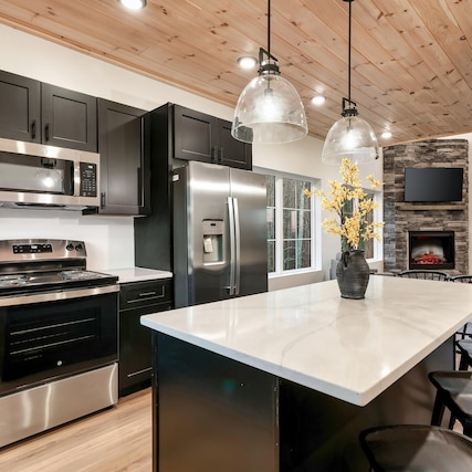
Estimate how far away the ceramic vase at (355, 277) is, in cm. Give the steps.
Edge pixels: (352, 249), (352, 299)
Actual size ≈ 25.4 cm
Size in the image = 299 − 249 = 50 px
Focal length ≈ 360 px
Depth = focal length × actual size / size in the image = 360 × 25.4 / 50 = 182.9 cm
